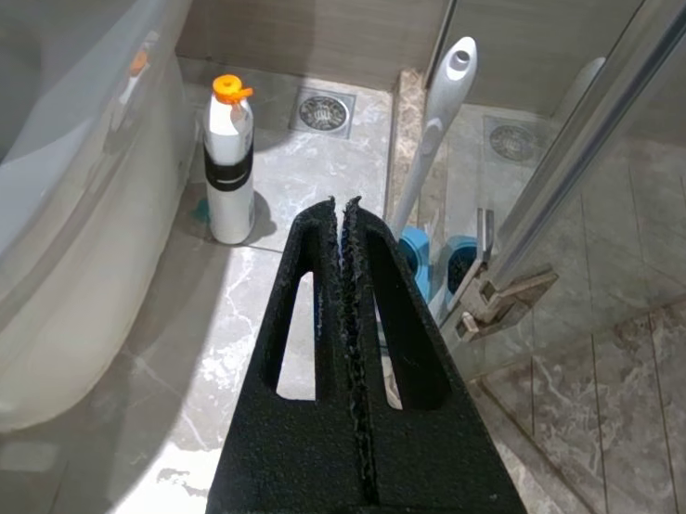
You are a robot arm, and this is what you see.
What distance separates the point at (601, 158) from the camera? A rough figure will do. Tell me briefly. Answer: Around 345 millimeters.
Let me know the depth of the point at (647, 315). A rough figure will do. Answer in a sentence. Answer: Its depth is about 871 millimeters.
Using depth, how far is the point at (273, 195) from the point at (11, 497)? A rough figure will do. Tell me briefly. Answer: Straight line: 523 millimeters.
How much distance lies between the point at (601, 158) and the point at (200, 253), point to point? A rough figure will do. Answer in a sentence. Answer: I get 598 millimeters.
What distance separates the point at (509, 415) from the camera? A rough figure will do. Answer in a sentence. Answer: Its depth is about 752 millimeters.
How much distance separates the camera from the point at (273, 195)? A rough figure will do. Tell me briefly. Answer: Roughly 900 millimeters.
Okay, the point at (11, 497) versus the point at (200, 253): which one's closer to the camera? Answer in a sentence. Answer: The nearer one is the point at (11, 497).
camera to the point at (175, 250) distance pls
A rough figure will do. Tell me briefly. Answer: Approximately 825 millimeters.
